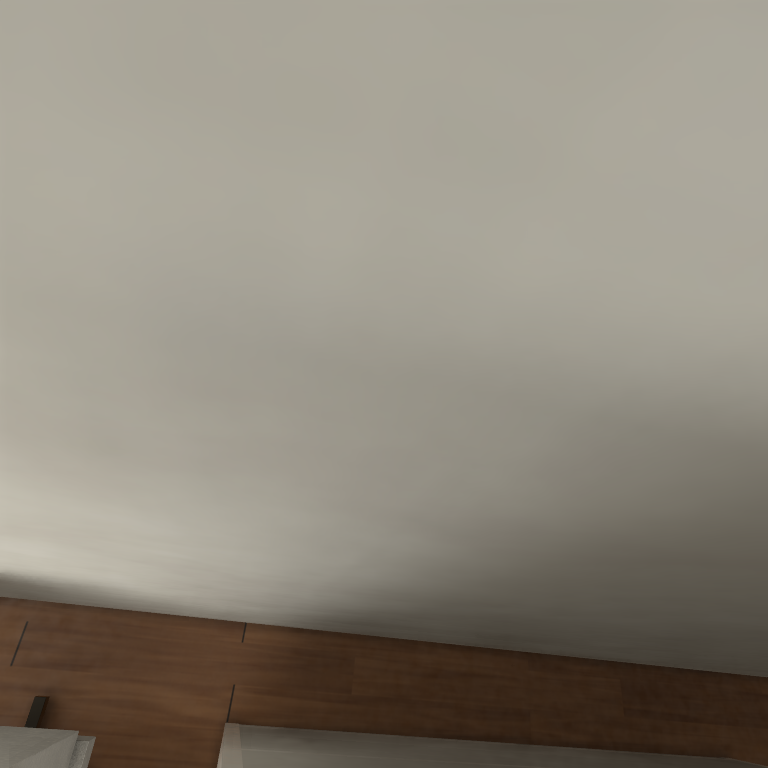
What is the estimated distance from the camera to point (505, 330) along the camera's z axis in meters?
0.170

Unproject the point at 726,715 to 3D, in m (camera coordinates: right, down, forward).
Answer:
(1.544, 1.494, 2.349)

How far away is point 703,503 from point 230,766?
1295 millimetres

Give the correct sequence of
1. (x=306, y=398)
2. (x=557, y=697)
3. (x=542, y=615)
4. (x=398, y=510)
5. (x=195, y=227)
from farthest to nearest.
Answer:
(x=557, y=697) → (x=542, y=615) → (x=398, y=510) → (x=306, y=398) → (x=195, y=227)

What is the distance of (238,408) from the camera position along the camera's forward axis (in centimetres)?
24.2

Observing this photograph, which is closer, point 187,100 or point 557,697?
point 187,100

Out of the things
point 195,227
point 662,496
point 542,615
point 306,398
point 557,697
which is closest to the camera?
point 195,227

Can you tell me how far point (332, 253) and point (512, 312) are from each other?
58 millimetres

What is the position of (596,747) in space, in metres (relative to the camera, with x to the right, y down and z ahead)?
(0.877, 1.501, 2.152)

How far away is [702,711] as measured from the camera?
233.0 centimetres

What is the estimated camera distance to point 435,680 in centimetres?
211.0

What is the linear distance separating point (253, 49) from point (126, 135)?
0.127ft

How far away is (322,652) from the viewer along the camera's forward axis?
205.2cm

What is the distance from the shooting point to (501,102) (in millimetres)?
102

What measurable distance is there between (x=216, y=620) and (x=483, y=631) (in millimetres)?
1134

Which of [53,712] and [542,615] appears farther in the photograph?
[53,712]

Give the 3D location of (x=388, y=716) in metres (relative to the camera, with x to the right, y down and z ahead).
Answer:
(0.017, 1.284, 2.012)

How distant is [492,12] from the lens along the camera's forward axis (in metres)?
0.088

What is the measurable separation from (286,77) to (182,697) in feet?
7.376

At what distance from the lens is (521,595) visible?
2.343ft

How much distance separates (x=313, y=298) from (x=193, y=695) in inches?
85.76

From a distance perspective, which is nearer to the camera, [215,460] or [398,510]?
[215,460]

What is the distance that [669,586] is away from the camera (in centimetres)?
55.7
